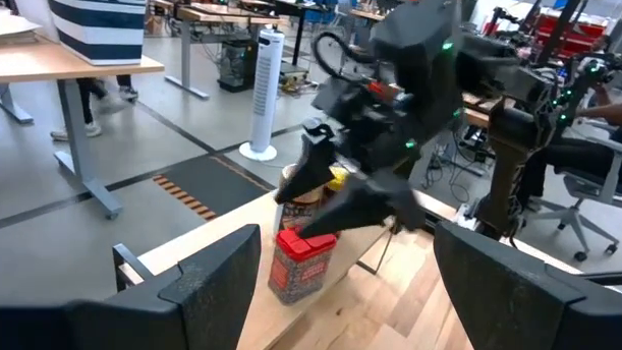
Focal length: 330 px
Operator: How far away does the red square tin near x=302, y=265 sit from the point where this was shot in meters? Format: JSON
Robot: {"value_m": 0.36}
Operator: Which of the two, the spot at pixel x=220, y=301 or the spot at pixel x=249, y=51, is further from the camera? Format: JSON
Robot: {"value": "spot at pixel x=249, y=51"}
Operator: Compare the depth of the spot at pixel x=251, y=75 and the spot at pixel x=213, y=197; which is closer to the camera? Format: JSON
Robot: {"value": "spot at pixel x=213, y=197"}
